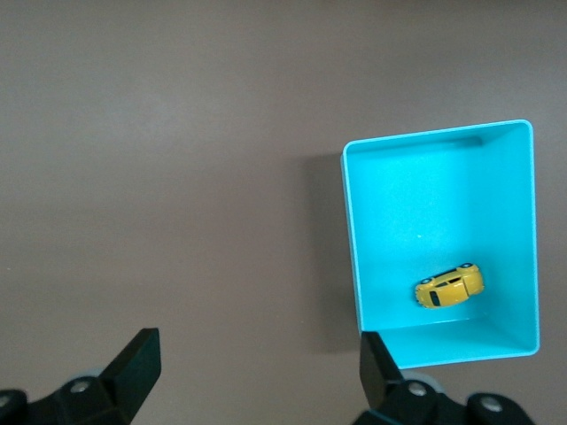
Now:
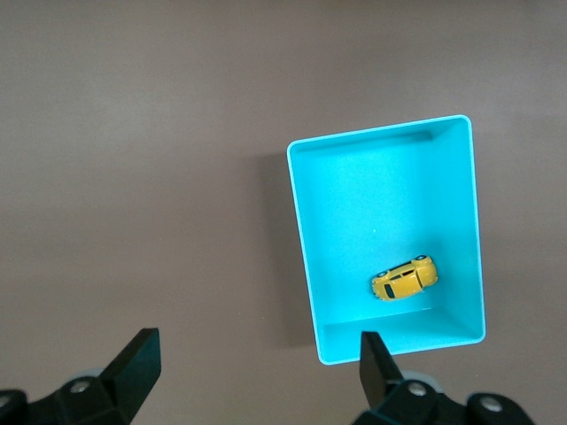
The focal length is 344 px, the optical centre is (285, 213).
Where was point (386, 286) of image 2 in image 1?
[432, 293]
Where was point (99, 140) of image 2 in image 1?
[146, 136]
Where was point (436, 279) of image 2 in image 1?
[482, 288]
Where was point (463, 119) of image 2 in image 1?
[524, 124]
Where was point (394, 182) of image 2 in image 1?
[442, 188]
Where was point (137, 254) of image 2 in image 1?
[178, 253]
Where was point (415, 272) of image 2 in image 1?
[461, 280]
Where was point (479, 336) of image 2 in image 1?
[532, 349]
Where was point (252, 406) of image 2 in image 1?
[287, 413]
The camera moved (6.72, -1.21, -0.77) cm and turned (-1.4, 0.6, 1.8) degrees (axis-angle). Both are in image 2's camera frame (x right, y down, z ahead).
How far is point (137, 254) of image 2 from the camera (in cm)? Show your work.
In image 1: (178, 253)
Lens distortion: small
With the camera's turn undone = (178, 253) rotated by (1.4, -0.6, -1.8) degrees = (176, 248)
Parallax in x = 176 - 137 = 39 px
Pixels from centre = 176 - 285 = -109 px
Depth = (focal length × move right - pixels from centre × move ahead) / parallax = (344 × 6.72 - (-109) × (-0.77)) / 39 = (2311.68 - 83.93) / 39 = 2227.75 / 39 = 57.1 cm
